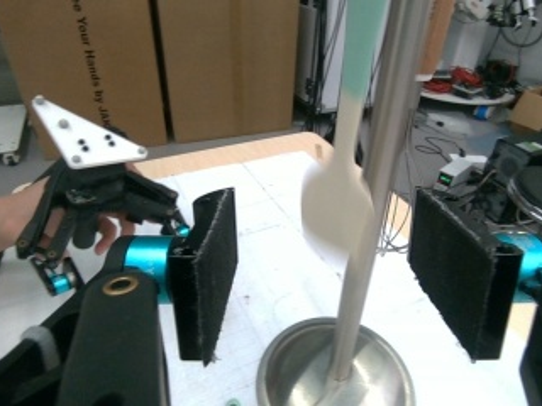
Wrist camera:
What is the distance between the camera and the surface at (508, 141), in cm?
Roughly 154.8 cm.
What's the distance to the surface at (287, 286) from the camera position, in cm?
Maybe 44.6 cm.
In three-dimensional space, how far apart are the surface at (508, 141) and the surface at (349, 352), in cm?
Straight line: 162.2 cm.
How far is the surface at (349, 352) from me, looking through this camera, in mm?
About 309 mm from the camera.
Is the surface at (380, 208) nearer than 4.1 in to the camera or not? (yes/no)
No
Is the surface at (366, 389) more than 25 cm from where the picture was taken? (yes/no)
Yes
